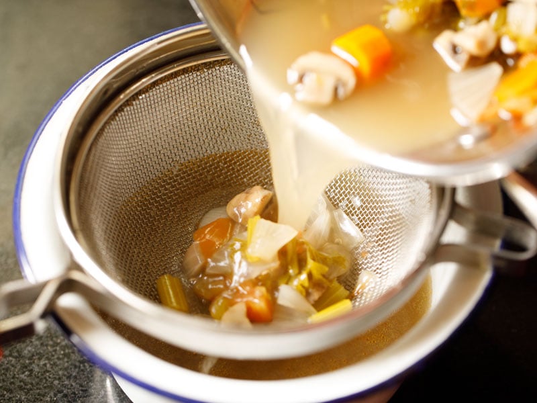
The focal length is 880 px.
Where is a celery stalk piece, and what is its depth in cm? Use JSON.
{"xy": [172, 293], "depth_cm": 41.4}
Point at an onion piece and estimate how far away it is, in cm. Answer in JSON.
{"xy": [474, 89], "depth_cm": 33.6}
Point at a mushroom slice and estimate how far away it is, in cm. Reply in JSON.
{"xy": [321, 78], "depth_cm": 33.8}
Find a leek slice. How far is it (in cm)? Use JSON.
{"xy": [331, 311], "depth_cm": 38.4}
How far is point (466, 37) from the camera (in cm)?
33.4
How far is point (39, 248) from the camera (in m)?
0.359
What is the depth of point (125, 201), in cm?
43.3
